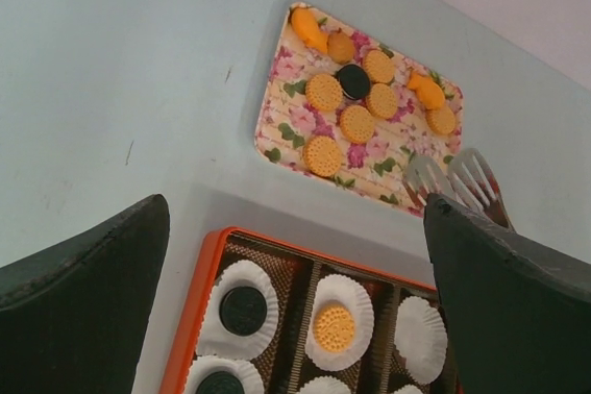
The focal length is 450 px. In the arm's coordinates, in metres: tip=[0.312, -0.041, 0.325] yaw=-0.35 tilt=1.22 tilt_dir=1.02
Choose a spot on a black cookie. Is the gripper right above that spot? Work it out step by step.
Black cookie: pixel (241, 309)
Spot straight below the gripper: (141, 256)
Gap right in the image ≈ 0.097 m
Gap up in the image ≈ -0.049 m
Image right, in the arm's axes = (cos(yaw), sin(yaw)) = (cos(-0.35), sin(-0.35)) = (0.939, -0.343)
Image up, in the arm's axes = (-sin(yaw), cos(yaw)) = (0.343, 0.939)
Move = gap right · image right + gap up · image up = 0.097 · (0.939, -0.343) + (-0.049) · (0.343, 0.939) = (0.074, -0.079) m
Target = tip + move = (0.312, -0.041) + (0.074, -0.079) = (0.386, -0.120) m
Distance to move = √(0.074² + (-0.079)²) = 0.108 m
Lined up (within 0.02 m)? 0.108 ≥ 0.02, so no
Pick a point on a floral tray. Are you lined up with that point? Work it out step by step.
Floral tray: pixel (293, 122)
Spot straight below the gripper: (141, 256)
Gap right in the image ≈ 0.155 m
Gap up in the image ≈ 0.155 m
Image right, in the arm's axes = (cos(yaw), sin(yaw)) = (cos(-0.35), sin(-0.35)) = (0.939, -0.343)
Image up, in the arm's axes = (-sin(yaw), cos(yaw)) = (0.343, 0.939)
Move = gap right · image right + gap up · image up = 0.155 · (0.939, -0.343) + 0.155 · (0.343, 0.939) = (0.199, 0.092) m
Target = tip + move = (0.312, -0.041) + (0.199, 0.092) = (0.511, 0.051) m
Distance to move = √(0.199² + 0.092²) = 0.219 m
Lined up (within 0.02 m)? 0.219 ≥ 0.02, so no
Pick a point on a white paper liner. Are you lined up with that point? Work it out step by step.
White paper liner: pixel (219, 343)
Spot straight below the gripper: (141, 256)
Gap right in the image ≈ 0.076 m
Gap up in the image ≈ -0.080 m
Image right, in the arm's axes = (cos(yaw), sin(yaw)) = (cos(-0.35), sin(-0.35)) = (0.939, -0.343)
Image up, in the arm's axes = (-sin(yaw), cos(yaw)) = (0.343, 0.939)
Move = gap right · image right + gap up · image up = 0.076 · (0.939, -0.343) + (-0.080) · (0.343, 0.939) = (0.044, -0.101) m
Target = tip + move = (0.312, -0.041) + (0.044, -0.101) = (0.356, -0.142) m
Distance to move = √(0.044² + (-0.101)²) = 0.110 m
Lined up (within 0.02 m)? 0.110 ≥ 0.02, so no
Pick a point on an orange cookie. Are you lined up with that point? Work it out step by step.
Orange cookie: pixel (354, 121)
Spot straight below the gripper: (141, 256)
Gap right in the image ≈ 0.236 m
Gap up in the image ≈ 0.166 m
Image right, in the arm's axes = (cos(yaw), sin(yaw)) = (cos(-0.35), sin(-0.35)) = (0.939, -0.343)
Image up, in the arm's axes = (-sin(yaw), cos(yaw)) = (0.343, 0.939)
Move = gap right · image right + gap up · image up = 0.236 · (0.939, -0.343) + 0.166 · (0.343, 0.939) = (0.279, 0.075) m
Target = tip + move = (0.312, -0.041) + (0.279, 0.075) = (0.591, 0.034) m
Distance to move = √(0.279² + 0.075²) = 0.289 m
Lined up (within 0.02 m)? 0.289 ≥ 0.02, so no
